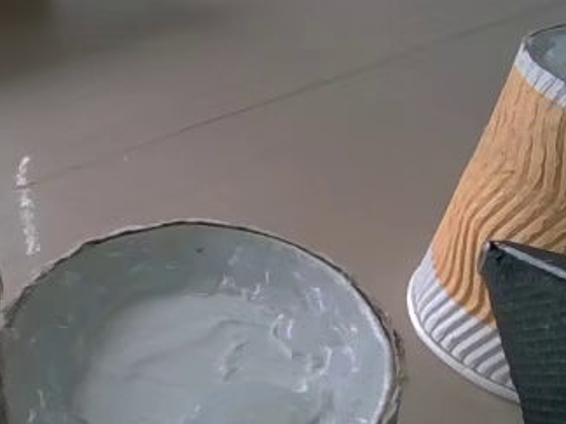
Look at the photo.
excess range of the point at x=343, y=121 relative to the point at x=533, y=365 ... 21.5 cm.
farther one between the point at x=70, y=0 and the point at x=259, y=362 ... The point at x=70, y=0.
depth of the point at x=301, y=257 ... 10.2 cm.
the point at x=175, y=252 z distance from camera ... 10.3 cm.
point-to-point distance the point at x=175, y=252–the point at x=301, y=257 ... 1.9 cm.
